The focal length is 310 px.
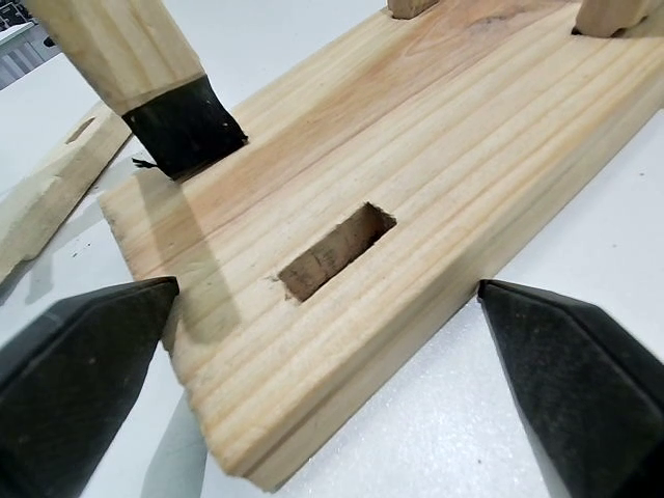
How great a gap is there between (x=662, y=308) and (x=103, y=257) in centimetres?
21.9

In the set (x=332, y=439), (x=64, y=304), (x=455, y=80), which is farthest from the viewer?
(x=455, y=80)

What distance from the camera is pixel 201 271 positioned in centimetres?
10.2

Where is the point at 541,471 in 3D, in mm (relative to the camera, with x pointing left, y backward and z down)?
(-49, -73, 48)

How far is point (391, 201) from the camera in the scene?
9.7 cm

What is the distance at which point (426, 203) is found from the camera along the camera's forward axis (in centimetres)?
9.3

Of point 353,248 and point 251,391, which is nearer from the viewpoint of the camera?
point 251,391

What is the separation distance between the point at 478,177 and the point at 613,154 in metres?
0.063

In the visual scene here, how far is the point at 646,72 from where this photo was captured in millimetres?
101

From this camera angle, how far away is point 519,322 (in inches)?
2.91

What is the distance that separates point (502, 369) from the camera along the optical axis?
0.086 m

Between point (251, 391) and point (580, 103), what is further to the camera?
point (580, 103)

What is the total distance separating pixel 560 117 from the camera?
9.9 centimetres

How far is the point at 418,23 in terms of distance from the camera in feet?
0.559

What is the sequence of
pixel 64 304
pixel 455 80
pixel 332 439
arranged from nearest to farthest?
pixel 64 304
pixel 332 439
pixel 455 80

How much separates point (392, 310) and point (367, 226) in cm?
3.5

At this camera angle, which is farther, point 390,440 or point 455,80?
point 455,80

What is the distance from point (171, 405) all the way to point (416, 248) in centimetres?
8.9

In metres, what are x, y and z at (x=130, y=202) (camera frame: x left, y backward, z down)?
(0.089, -0.141, -0.028)

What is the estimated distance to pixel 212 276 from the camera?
99 mm

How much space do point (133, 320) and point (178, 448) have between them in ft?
0.141

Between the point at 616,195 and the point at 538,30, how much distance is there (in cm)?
8.2

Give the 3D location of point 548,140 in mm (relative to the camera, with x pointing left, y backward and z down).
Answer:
(-66, -95, -38)
